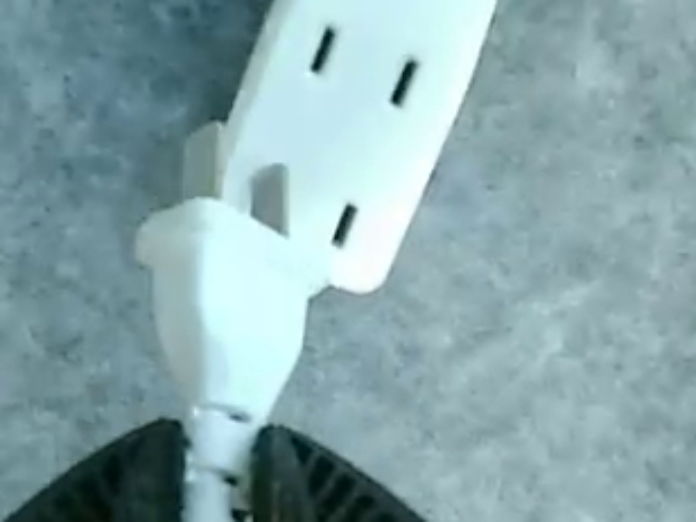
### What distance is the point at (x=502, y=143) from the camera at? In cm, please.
16.8 centimetres

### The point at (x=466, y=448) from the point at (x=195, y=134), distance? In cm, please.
7.3 centimetres

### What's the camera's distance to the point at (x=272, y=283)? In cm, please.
13.5 centimetres

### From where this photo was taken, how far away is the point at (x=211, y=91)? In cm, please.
16.2 centimetres

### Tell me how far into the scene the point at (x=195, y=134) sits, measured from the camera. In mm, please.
155 millimetres

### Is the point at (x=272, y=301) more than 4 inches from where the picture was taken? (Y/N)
Y

